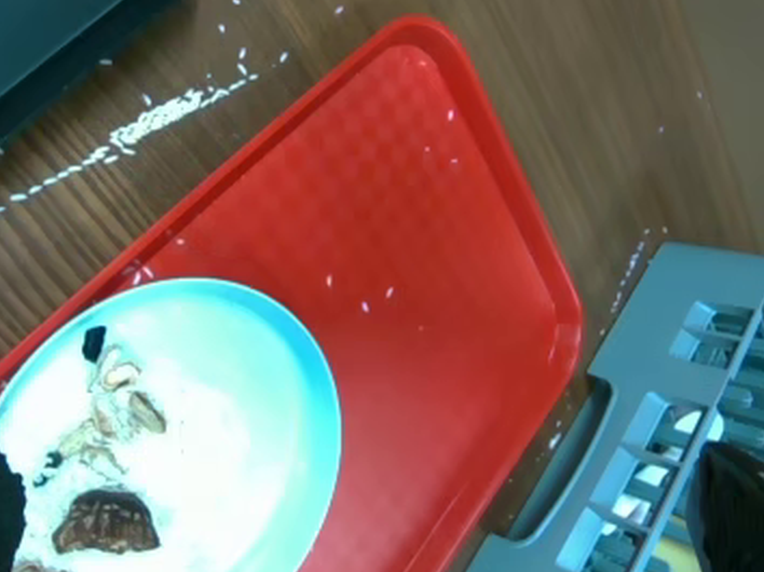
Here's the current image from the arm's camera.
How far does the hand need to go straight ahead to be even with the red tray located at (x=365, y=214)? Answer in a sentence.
Measured along the approach axis, the fingertips are short of the red tray located at (x=365, y=214) by 29.9 centimeters.
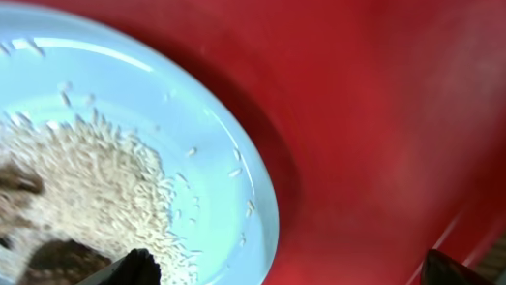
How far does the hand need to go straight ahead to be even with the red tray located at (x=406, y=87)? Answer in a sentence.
Measured along the approach axis, the fingertips are short of the red tray located at (x=406, y=87) by 6.9 centimeters.
